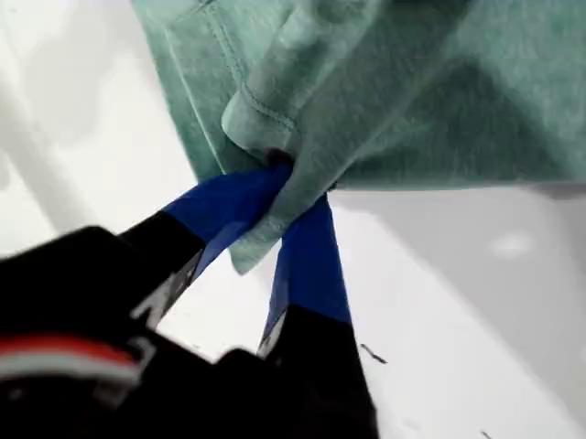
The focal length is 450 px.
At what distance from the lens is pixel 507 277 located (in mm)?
151

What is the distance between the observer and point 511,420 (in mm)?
175

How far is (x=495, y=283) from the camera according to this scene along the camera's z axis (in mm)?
154
